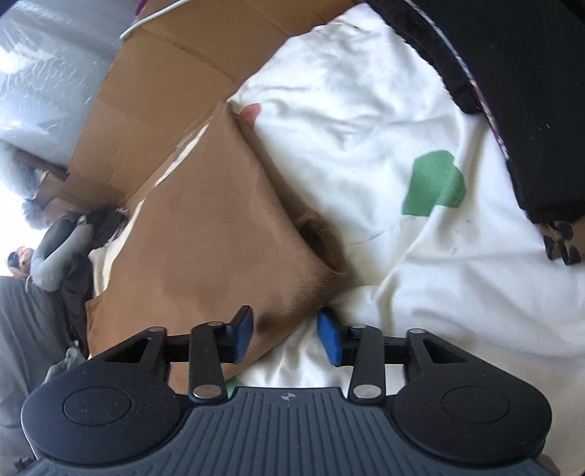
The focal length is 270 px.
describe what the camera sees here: A black gripper at the bottom edge faces a folded brown cloth lying on rumpled white fabric with a green patch, with cardboard, clear plastic and dark items around it.
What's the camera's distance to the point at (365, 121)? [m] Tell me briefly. 0.180 m.
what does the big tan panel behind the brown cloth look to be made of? cardboard
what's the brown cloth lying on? white fabric
